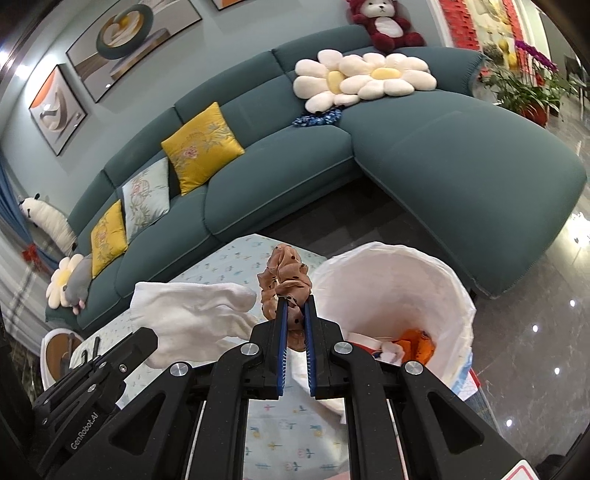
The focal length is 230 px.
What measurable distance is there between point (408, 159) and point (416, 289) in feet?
1.291

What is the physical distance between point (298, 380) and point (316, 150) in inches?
32.28

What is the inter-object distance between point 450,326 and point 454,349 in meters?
0.061

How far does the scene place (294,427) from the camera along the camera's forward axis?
0.241 metres

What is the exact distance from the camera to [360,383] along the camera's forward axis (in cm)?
6.0

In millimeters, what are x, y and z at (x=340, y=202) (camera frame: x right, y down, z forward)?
(234, -242, 1178)

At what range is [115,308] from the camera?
992 millimetres

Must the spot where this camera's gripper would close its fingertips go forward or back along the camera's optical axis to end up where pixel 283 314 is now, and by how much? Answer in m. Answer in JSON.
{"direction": "back", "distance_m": 0.028}

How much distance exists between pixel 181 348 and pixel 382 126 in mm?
865

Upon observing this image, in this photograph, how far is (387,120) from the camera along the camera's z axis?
724 millimetres

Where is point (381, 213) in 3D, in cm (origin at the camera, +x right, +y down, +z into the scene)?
(40.2, -16.6, 102.0)

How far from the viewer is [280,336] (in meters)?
0.086

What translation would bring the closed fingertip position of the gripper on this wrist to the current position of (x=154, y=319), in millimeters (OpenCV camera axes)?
(-99, 12, 1)

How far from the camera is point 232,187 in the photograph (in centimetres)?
92.4

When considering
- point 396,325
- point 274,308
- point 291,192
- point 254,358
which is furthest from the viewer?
point 291,192

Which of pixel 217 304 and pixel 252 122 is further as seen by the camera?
pixel 252 122

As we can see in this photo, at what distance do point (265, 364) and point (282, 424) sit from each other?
0.882 ft

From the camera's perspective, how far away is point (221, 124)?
1.079 metres

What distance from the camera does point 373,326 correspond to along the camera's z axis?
0.451 metres

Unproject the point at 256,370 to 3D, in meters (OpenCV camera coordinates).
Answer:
(-0.014, 0.042, 0.071)

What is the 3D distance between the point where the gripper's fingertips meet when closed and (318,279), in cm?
21.5

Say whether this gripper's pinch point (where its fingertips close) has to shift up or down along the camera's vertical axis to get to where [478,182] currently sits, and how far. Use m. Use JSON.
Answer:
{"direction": "up", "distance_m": 0.189}

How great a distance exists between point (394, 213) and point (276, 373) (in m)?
1.045

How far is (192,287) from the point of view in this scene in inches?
5.45

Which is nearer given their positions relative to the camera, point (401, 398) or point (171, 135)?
point (401, 398)

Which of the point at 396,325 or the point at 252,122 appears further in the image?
the point at 252,122

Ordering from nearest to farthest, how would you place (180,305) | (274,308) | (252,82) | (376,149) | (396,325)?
(274,308), (180,305), (396,325), (376,149), (252,82)
